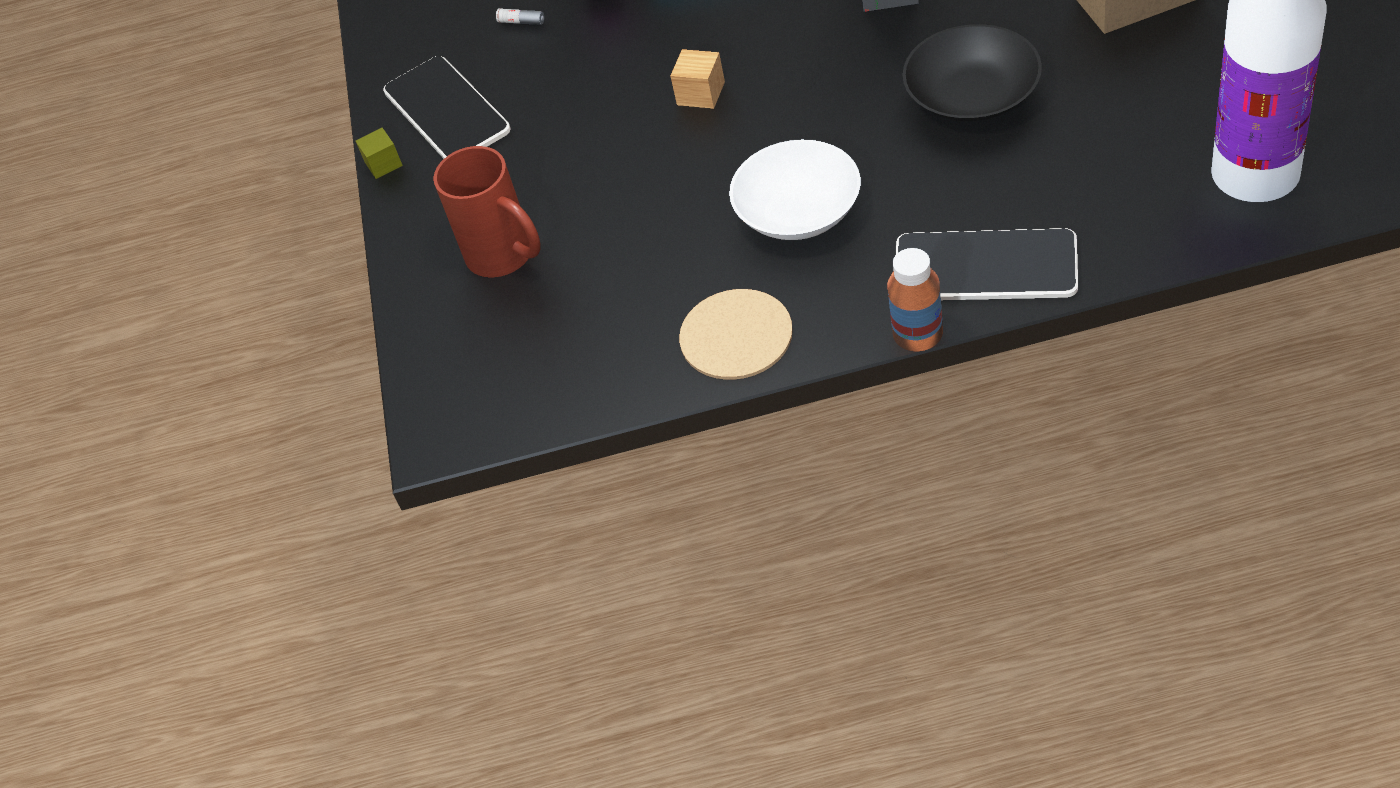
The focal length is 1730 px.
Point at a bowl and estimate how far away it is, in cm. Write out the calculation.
Pixel: (972, 72)
Edge pixels: (903, 72), (1040, 72)
Span in pixels = 1040 - 903 = 137 px
Physical span ≈ 12.9 cm
Depth = focal length * physical span / span in pixels = 1730 * 12.9 / 137 = 162.9 cm
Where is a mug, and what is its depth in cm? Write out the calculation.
Pixel: (487, 214)
Edge pixels: (457, 150), (512, 271)
Span in pixels = sqrt((512 - 457)^2 + (271 - 150)^2) = 133 px
Physical span ≈ 12.1 cm
Depth = focal length * physical span / span in pixels = 1730 * 12.1 / 133 = 157.4 cm
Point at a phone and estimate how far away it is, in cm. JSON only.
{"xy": [1000, 262], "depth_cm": 151.2}
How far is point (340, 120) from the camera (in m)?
2.827
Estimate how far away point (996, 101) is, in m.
1.641
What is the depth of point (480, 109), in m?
1.745
